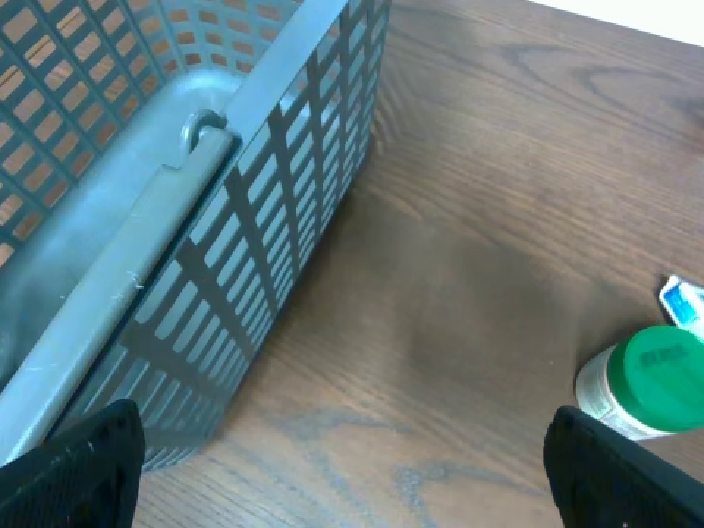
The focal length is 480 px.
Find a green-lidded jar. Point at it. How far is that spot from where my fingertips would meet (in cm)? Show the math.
Where the fingertips would meet: at (340, 433), depth ≈ 9.5 cm
Green-lidded jar: at (653, 386), depth ≈ 29.7 cm
Ahead = object depth - fingertip depth = 29.7 - 9.5 = 20.2 cm
Right of the fingertips ≈ 19.5 cm
Down from the fingertips ≈ 4.3 cm
Straight-line distance = sqrt(ahead^2 + right^2 + down^2) = sqrt(20.2^2 + 19.5^2 + 4.3^2) = 28.4 cm
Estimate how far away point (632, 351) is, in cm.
30.7
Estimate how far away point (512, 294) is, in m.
0.415
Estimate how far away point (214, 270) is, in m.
0.214
